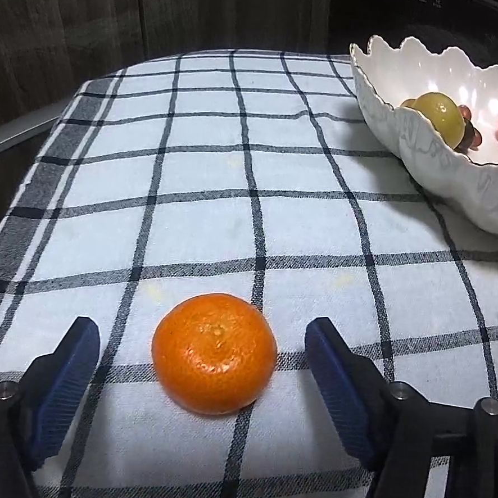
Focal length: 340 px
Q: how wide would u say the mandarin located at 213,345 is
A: About 0.04 m.
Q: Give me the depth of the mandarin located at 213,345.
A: I'd estimate 0.11 m.
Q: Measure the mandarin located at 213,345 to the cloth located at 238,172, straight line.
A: Straight line: 0.14 m.
